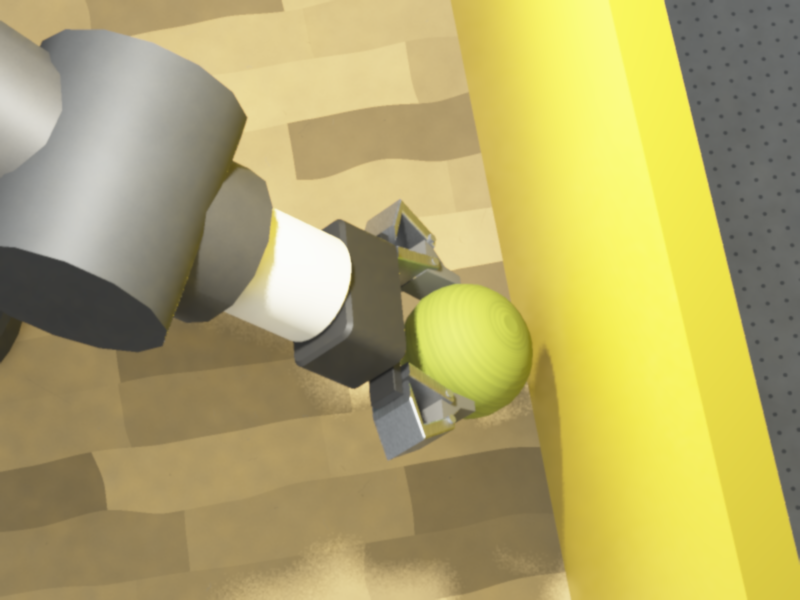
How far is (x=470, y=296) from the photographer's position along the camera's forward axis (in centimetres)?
119.9

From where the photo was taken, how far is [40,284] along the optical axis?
1.047 meters

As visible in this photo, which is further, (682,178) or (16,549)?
(16,549)

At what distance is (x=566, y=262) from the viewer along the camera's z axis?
111.7 centimetres

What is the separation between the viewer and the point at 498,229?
4.682 ft

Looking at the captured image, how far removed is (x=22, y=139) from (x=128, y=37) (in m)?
0.068

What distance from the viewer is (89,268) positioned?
1.014m

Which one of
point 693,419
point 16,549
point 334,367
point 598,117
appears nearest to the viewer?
point 693,419

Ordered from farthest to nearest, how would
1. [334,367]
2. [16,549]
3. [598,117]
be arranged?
[16,549] → [334,367] → [598,117]

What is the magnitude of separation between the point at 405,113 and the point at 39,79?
18.02 inches

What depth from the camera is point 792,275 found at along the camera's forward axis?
2099 millimetres

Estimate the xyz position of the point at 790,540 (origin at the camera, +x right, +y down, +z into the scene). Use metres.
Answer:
(0.131, 0.081, 0.785)

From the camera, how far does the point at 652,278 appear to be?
867 mm

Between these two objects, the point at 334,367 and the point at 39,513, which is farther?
the point at 39,513

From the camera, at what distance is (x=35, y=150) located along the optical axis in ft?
3.399

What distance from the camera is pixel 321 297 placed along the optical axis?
1129mm

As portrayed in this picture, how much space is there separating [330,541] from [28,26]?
1.307 feet

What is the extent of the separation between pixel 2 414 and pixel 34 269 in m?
0.383

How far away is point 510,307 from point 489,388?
0.154ft

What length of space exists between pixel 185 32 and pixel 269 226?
0.433 meters

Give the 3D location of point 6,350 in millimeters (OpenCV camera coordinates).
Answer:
(-237, 30, 1404)

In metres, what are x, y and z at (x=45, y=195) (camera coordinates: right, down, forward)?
(-0.156, -0.046, 1.023)
